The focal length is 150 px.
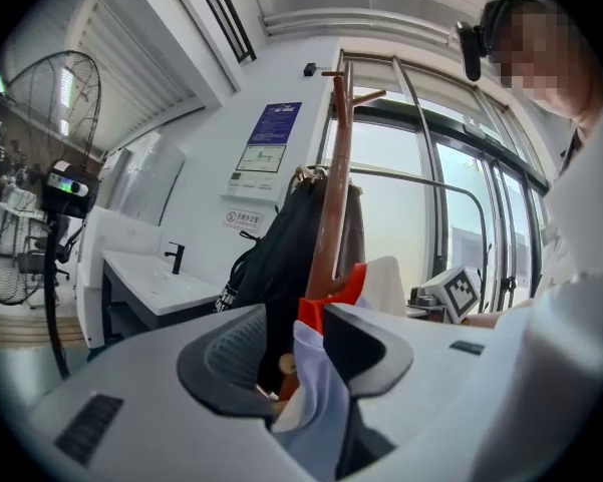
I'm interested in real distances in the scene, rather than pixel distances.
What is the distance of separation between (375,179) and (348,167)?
1060mm

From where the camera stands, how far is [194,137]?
108.8 cm

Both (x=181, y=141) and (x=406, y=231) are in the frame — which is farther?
(x=181, y=141)

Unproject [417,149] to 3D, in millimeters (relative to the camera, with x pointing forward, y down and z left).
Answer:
(1076, -831, -1105)

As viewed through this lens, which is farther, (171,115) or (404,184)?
(171,115)

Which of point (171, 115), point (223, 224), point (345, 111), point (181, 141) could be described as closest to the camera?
point (345, 111)

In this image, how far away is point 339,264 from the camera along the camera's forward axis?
374mm

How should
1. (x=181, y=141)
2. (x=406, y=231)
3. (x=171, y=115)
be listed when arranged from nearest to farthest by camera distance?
(x=406, y=231) → (x=181, y=141) → (x=171, y=115)

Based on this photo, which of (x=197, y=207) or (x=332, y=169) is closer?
(x=332, y=169)

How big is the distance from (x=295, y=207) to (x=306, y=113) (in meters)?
0.908

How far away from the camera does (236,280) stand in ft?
1.981

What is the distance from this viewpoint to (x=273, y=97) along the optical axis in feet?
3.167

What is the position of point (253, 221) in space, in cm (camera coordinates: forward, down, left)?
(82.3, -10.7, 27.3)

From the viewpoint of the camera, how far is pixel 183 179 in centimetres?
100.5

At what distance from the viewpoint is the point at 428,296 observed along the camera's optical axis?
0.198 m

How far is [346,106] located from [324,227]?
0.232 metres

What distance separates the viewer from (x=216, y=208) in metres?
0.886

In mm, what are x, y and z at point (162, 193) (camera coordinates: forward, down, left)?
(958, -384, 1186)

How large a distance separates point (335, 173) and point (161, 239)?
4.614 ft

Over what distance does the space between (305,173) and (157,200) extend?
1311 mm

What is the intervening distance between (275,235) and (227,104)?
5.505ft

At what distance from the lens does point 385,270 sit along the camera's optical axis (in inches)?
6.81

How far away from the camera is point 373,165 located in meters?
1.118
